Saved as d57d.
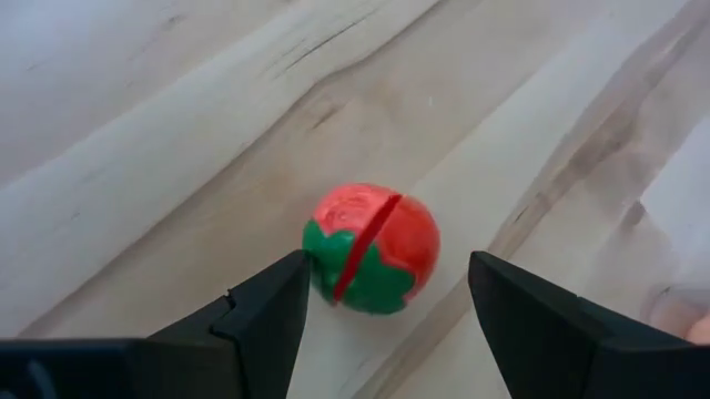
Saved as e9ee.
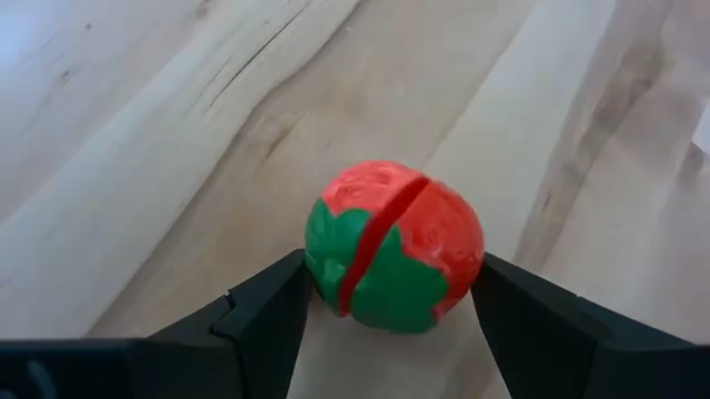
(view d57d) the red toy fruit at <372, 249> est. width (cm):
4.3
